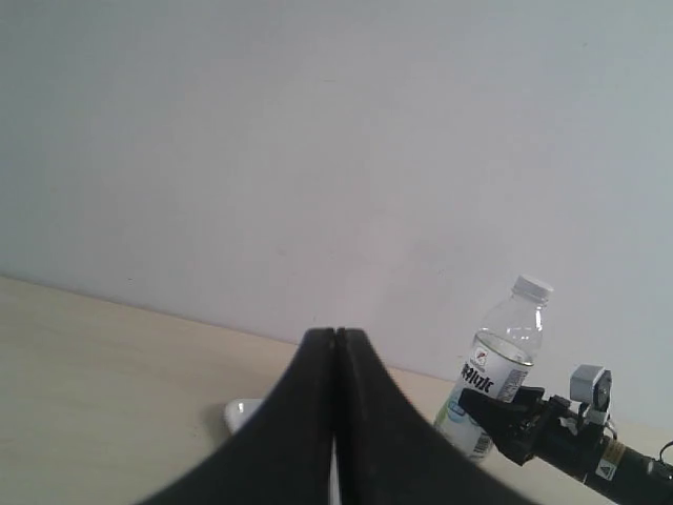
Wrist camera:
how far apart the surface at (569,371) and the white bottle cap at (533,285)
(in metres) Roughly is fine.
0.41 metres.
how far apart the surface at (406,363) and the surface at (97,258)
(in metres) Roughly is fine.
0.46 metres.
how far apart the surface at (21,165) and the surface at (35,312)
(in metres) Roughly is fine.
0.17 metres.
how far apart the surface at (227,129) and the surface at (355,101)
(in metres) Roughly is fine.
0.16 metres.
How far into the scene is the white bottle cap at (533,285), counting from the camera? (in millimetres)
547 millimetres.
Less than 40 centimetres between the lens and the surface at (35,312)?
Nope.
